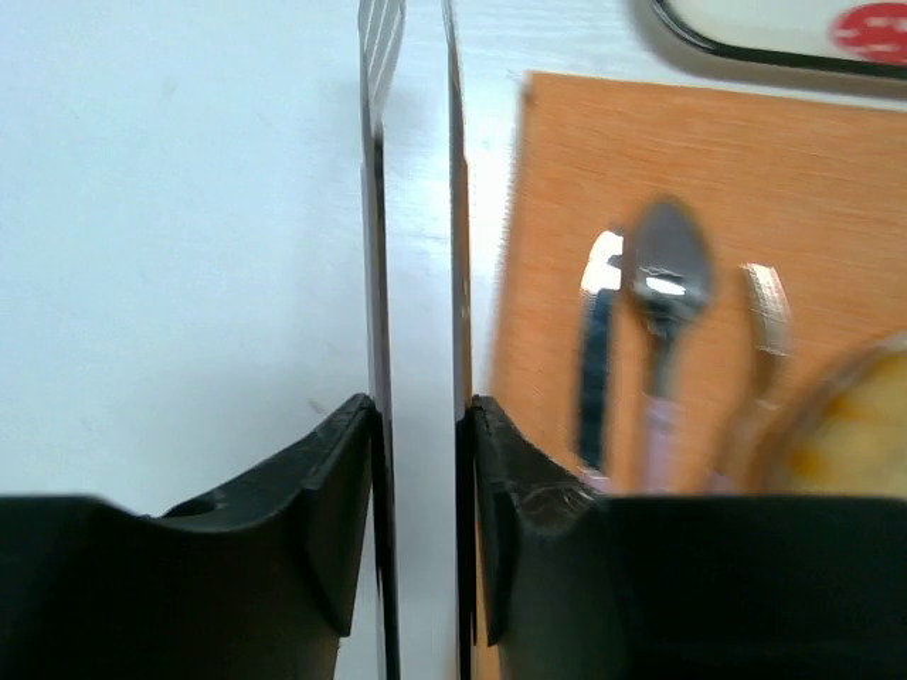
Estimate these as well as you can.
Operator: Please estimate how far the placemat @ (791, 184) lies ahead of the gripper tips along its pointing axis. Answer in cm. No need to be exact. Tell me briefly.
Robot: 15 cm from the fingertips.
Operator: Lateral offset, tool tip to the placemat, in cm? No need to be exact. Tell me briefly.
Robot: Estimate: 17 cm to the right.
